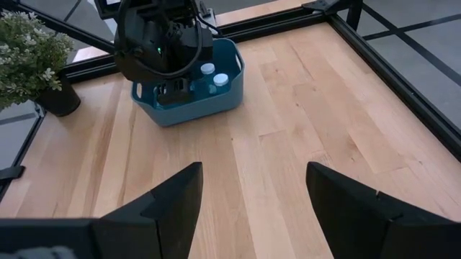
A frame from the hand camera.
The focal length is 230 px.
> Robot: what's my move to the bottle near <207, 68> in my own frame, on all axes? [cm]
left 5.8 cm, then up 1.1 cm, then forward 36.0 cm
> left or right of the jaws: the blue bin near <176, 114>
left
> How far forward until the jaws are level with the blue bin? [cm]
30.2 cm
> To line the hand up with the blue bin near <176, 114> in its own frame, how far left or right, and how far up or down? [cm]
left 10.8 cm, then down 6.3 cm
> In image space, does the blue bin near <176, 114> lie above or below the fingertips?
above
